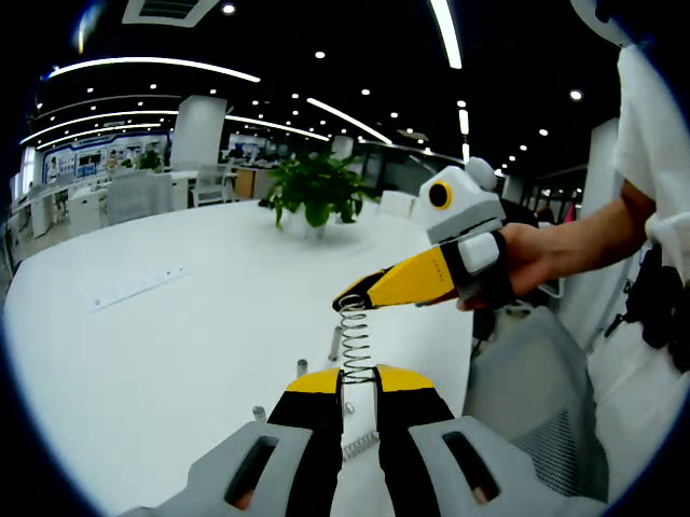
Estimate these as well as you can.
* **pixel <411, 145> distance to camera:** 5.5 m
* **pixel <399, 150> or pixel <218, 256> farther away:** Pixel <399, 150>
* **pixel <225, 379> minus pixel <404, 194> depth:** -1.3 m
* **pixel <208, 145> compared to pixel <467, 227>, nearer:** Pixel <467, 227>
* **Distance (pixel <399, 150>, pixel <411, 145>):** 0.4 m
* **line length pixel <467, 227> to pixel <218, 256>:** 0.6 m
